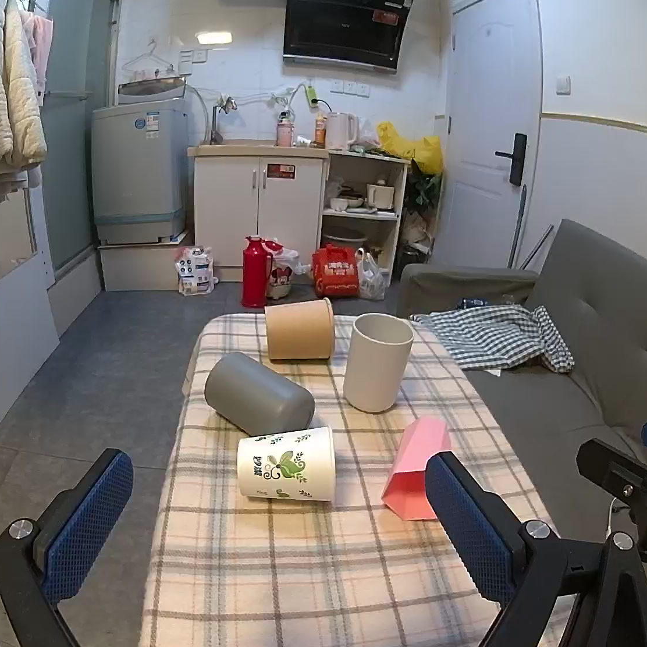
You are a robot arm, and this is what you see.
> Set the gripper width for the brown cup @ (299, 327): how wide is it? A rough figure will do.
about 88 millimetres
> Is the white cup @ (377, 361) small enough across to fit a 53 millimetres opening? Return a boolean.
false
> I'm trying to tell which is farther from the camera, the grey cup @ (259, 393) or the brown cup @ (299, 327).
the brown cup
> Please determine how far apart the leaf-print cup @ (286, 464) and the white cup @ (377, 361) are. A rough figure will do.
about 161 millimetres
> Given the pink cup @ (416, 469) and the plaid-covered desk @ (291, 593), return the one closer to the camera.
the plaid-covered desk
> Tell me: the white cup @ (377, 361) or the leaf-print cup @ (286, 464), which is nearer the camera?
the leaf-print cup
